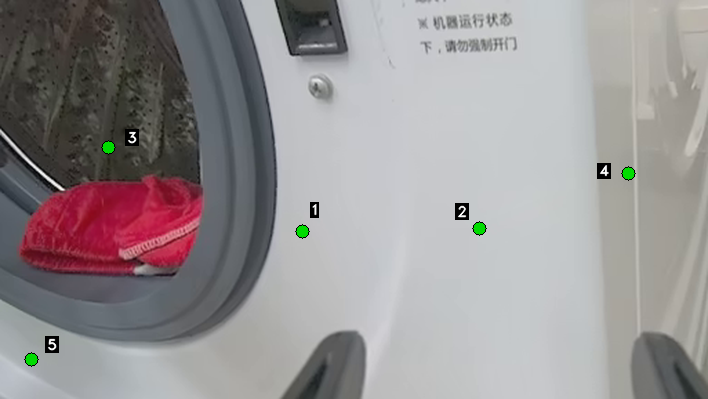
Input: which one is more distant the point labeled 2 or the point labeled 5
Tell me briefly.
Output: The point labeled 5 is the more distant one.
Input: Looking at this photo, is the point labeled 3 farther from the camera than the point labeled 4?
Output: Yes
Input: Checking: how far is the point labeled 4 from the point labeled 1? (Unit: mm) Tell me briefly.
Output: I'd say 134 millimeters.
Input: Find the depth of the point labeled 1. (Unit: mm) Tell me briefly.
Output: I'd estimate 282 millimeters.
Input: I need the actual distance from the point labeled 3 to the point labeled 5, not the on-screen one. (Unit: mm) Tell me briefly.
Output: Around 229 millimeters.
